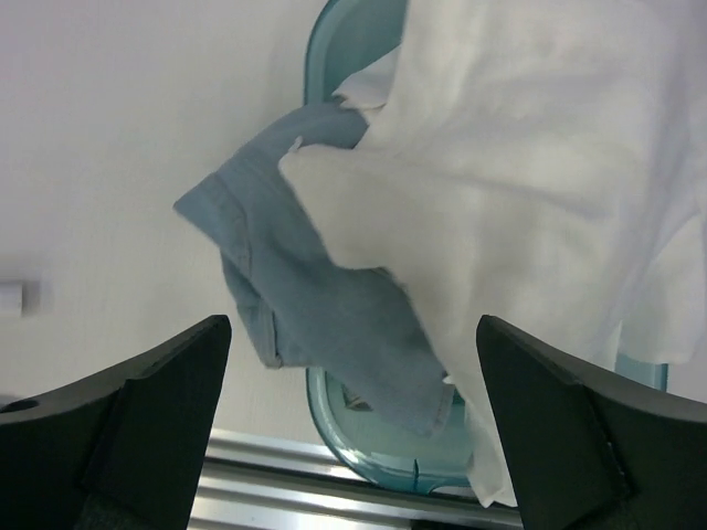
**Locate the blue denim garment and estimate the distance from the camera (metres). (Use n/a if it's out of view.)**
(320, 298), 0.268 m

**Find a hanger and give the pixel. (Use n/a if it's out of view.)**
n/a

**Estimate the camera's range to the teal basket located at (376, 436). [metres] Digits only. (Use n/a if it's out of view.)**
0.296

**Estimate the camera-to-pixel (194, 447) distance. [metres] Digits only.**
0.117

